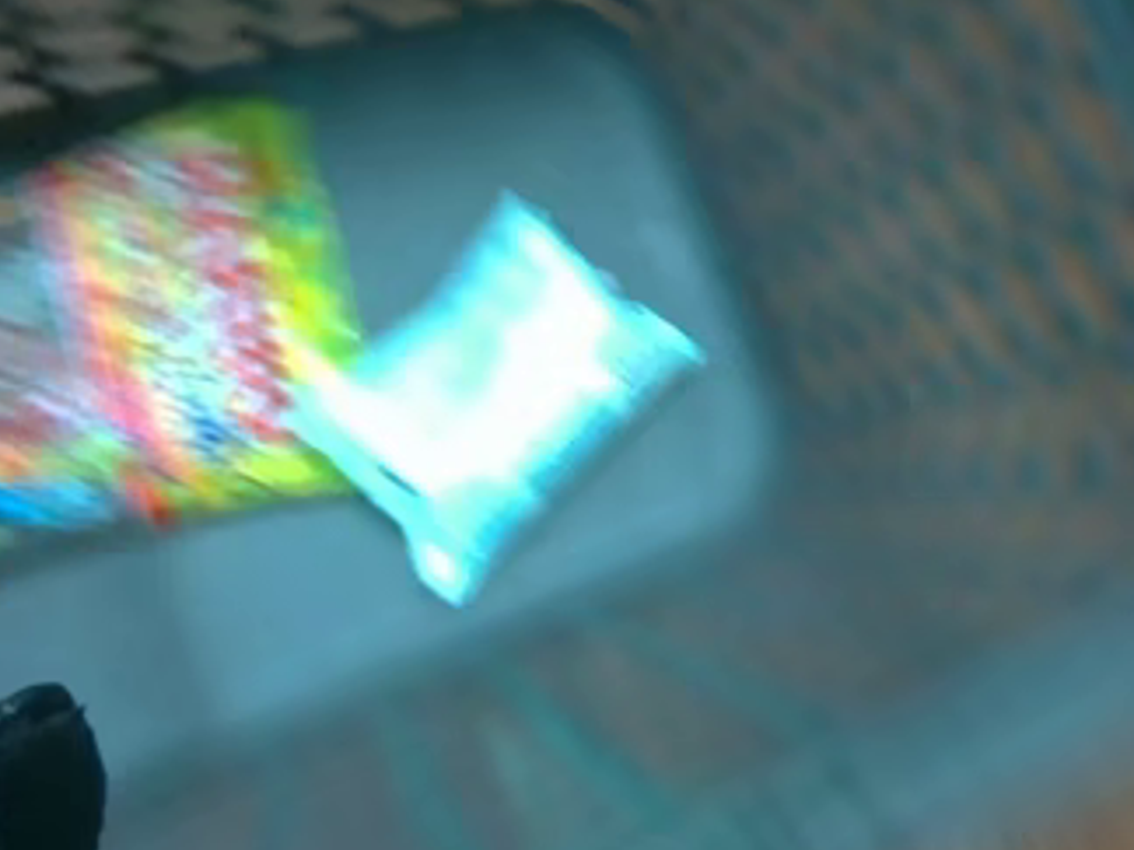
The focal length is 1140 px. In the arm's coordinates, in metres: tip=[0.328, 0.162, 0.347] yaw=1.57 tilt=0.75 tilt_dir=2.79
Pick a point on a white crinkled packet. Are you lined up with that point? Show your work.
White crinkled packet: pixel (512, 376)
Going straight down, the gripper lands at: (403, 647)
Gap right in the image ≈ 0.032 m
Gap up in the image ≈ 0.097 m
Image right, in the arm's axes = (cos(yaw), sin(yaw)) = (cos(1.57), sin(1.57)) = (0.001, 1.000)
Image up, in the arm's axes = (-sin(yaw), cos(yaw)) = (-1.000, 0.001)
Move = gap right × image right + gap up × image up = 0.032 × (0.001, 1.000) + 0.097 × (-1.000, 0.001) = (-0.097, 0.032) m
New position = tip + move = (0.328, 0.162) + (-0.097, 0.032) = (0.231, 0.194) m
Distance to move = √((-0.097)² + 0.032²) = 0.102 m
Lined up (within 0.02 m)? 0.102 ≥ 0.02, so no
